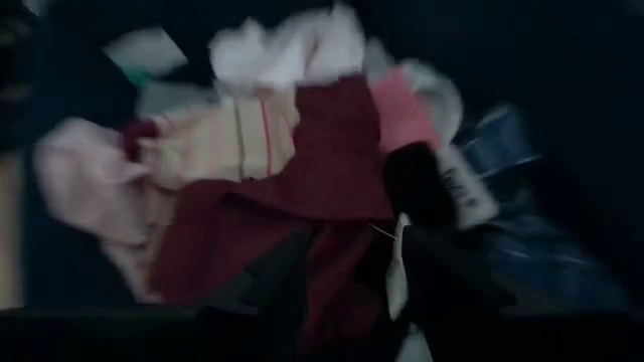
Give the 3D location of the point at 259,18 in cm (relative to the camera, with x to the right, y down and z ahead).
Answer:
(-5.6, -14.0, 27.7)

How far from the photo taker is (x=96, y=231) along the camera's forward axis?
0.190 metres

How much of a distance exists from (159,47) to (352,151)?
194mm

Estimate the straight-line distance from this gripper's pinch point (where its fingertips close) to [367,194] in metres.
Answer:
0.088

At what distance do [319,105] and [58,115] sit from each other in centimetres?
16.7

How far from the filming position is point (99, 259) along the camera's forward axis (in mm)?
187

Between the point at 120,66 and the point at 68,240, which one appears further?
the point at 120,66

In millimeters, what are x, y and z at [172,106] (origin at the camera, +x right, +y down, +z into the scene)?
(-142, -72, 304)

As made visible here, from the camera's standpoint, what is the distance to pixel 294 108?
8.97 inches

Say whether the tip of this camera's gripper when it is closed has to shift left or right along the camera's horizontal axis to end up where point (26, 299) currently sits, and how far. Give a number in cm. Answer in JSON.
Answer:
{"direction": "left", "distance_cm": 14.2}

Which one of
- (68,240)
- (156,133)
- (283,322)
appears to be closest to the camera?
(283,322)

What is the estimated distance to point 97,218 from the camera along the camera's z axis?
191 millimetres

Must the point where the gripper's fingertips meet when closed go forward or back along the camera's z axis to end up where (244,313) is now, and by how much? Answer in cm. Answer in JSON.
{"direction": "back", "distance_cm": 5.9}

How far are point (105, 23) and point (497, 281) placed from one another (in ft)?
0.988

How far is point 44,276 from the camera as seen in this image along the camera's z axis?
15.5cm

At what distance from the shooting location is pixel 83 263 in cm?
17.7

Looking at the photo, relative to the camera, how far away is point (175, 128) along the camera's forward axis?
0.756 ft

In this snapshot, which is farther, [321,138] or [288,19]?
[288,19]

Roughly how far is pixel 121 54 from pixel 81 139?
0.336 feet

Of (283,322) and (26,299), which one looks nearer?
(283,322)

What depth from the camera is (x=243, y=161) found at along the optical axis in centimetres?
21.5

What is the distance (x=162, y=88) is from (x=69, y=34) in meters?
0.081

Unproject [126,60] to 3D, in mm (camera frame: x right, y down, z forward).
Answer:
(-167, -103, 272)

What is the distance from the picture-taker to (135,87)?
0.952 ft

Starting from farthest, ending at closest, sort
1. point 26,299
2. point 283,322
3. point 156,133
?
point 156,133, point 26,299, point 283,322

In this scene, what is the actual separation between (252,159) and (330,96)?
6.9 cm

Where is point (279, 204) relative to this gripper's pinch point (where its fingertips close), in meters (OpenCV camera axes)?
(-0.037, -0.006, 0.082)
